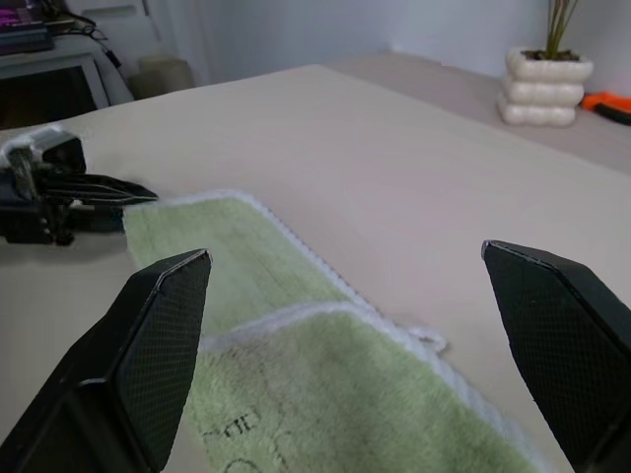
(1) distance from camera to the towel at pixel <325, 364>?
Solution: 21.6 cm from the camera.
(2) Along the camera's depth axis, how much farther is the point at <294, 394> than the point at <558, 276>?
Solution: Close to 13.0 cm.
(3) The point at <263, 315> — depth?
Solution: 25.1 cm.
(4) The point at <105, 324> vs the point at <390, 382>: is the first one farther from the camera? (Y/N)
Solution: N
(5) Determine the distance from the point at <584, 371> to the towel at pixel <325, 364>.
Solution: They're about 16.4 cm apart.
